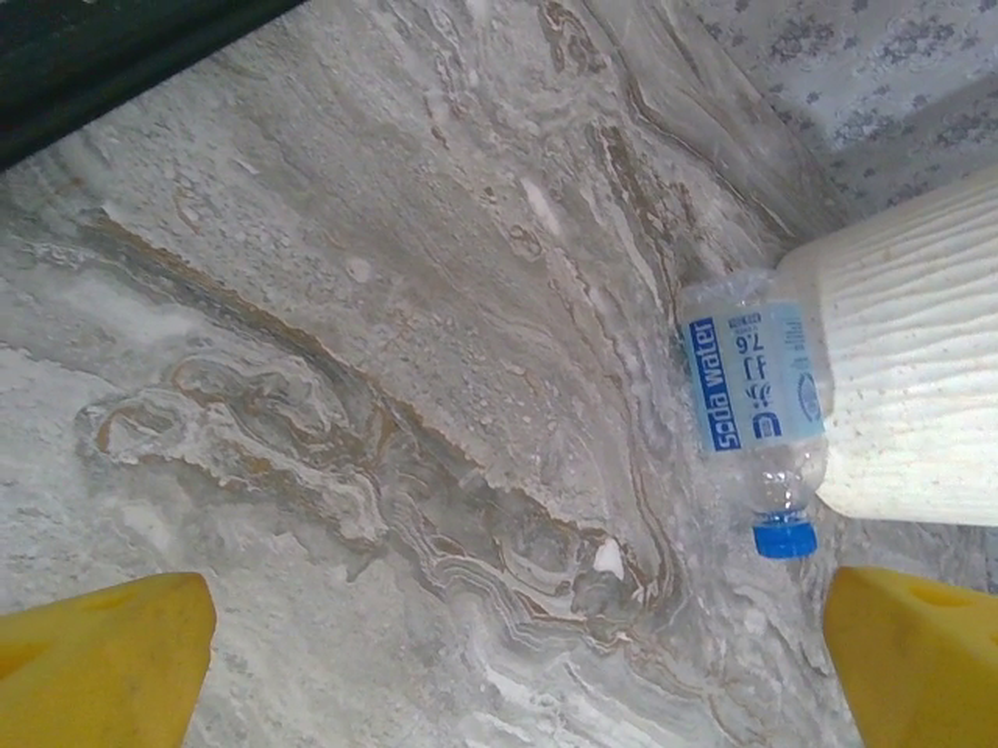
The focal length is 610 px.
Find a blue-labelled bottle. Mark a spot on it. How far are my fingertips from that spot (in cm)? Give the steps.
Where the fingertips would meet: at (515, 604), depth ≈ 9.3 cm
Blue-labelled bottle: at (757, 382), depth ≈ 32.6 cm
Ahead = object depth − fingertip depth = 32.6 − 9.3 = 23.3 cm
Right of the fingertips ≈ 13.3 cm
Down from the fingertips ≈ -3.1 cm
Straight-line distance = √(ahead² + right² + down²) = √(23.3² + 13.3² + (-3.1)²) = 27.0 cm
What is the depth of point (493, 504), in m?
0.26
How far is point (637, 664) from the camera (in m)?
0.29
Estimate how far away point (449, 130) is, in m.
0.28
